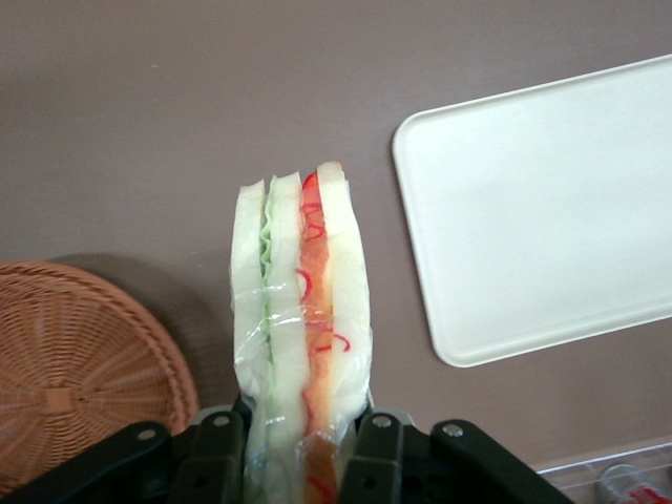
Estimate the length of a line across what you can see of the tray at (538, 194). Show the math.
Actual span ≈ 26.9 cm
Edges: (527, 89), (584, 337)
Span in the image = √((584 − 527)² + (337 − 89)²) = 254 px
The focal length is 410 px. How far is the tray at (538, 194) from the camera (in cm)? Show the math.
Distance = focal length × actual span ÷ span in the image = 410 × 26.9 ÷ 254 = 43.4 cm
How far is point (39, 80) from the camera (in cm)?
38.5
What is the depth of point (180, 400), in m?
0.365
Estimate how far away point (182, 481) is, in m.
0.086
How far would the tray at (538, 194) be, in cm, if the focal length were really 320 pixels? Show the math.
Distance = focal length × actual span ÷ span in the image = 320 × 26.9 ÷ 254 = 33.9 cm
